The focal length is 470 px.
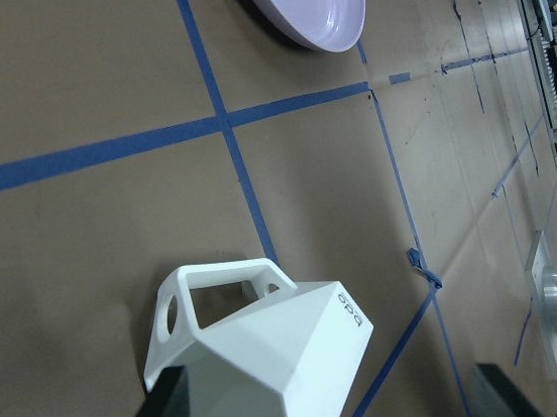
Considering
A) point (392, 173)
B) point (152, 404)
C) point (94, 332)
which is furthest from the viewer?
point (392, 173)

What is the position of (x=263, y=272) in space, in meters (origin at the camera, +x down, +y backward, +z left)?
(0.037, -0.273, 0.008)

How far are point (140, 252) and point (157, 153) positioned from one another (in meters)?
0.054

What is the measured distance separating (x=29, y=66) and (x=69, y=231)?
0.072 meters

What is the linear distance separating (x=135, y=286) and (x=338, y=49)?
10.01 inches

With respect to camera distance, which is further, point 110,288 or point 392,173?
point 392,173

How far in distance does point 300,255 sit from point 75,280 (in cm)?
16.6

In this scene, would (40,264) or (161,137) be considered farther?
(161,137)

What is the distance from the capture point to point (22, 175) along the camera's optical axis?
0.193 metres

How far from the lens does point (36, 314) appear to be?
0.617ft

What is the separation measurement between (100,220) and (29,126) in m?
0.049

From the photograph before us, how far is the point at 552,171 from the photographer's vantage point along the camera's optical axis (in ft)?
5.166

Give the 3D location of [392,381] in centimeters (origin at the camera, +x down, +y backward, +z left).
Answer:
(15.3, -41.0, -10.0)

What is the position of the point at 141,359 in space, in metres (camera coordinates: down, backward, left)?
(0.070, -0.220, 0.063)

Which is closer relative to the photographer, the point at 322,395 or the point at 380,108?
the point at 322,395

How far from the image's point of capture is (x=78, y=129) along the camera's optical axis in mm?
215

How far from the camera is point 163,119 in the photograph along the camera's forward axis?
25.6 cm

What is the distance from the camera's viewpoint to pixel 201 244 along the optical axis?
26.2 cm

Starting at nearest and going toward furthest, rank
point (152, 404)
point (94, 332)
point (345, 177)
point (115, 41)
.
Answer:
1. point (152, 404)
2. point (94, 332)
3. point (115, 41)
4. point (345, 177)

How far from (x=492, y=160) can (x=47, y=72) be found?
0.837m

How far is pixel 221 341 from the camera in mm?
194

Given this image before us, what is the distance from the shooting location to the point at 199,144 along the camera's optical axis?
0.896ft

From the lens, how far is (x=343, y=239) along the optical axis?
384mm
